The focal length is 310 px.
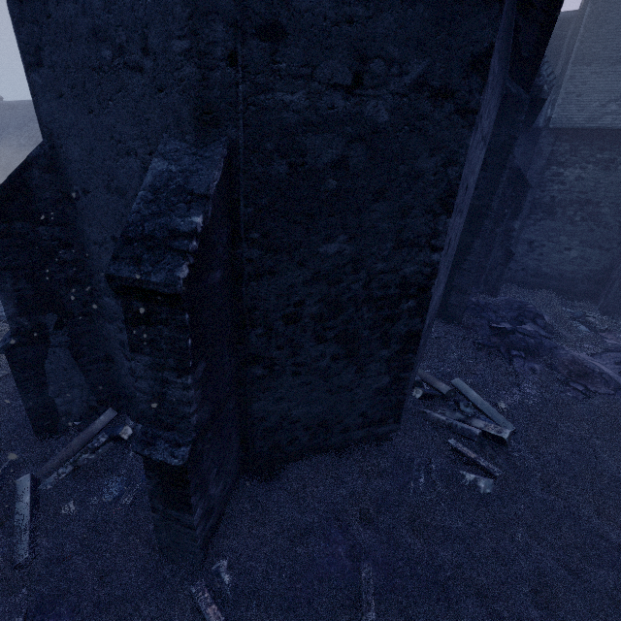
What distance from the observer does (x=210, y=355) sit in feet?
10.9

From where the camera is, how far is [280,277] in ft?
12.6

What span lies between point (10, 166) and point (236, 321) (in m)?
36.6

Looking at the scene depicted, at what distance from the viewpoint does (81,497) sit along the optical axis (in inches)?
182

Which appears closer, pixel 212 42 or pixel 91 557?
pixel 212 42

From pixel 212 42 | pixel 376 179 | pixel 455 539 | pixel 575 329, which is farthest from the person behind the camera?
pixel 575 329

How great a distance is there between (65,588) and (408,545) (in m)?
4.57

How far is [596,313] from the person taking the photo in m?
12.9

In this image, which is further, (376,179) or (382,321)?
(382,321)

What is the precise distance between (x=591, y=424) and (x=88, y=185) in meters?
10.2

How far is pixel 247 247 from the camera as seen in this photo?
3.54 m

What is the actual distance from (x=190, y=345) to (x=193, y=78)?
2.39 m

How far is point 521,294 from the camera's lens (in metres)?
14.3

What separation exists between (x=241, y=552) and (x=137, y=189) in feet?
15.9

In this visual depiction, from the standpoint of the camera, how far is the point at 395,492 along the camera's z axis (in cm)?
504

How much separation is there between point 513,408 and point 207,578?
6851 mm

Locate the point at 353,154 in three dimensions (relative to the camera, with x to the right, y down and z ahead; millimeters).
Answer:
(487, -1757, 3504)

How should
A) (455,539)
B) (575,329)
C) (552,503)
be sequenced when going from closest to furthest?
(455,539), (552,503), (575,329)

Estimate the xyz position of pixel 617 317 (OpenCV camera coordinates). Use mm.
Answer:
(12456, 295, 12594)

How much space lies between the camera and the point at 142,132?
3.27 m

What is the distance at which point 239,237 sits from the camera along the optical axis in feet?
11.3

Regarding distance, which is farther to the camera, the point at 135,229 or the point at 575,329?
the point at 575,329

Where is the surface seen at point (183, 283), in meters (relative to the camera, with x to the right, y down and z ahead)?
(-1.06, -0.22, 2.60)
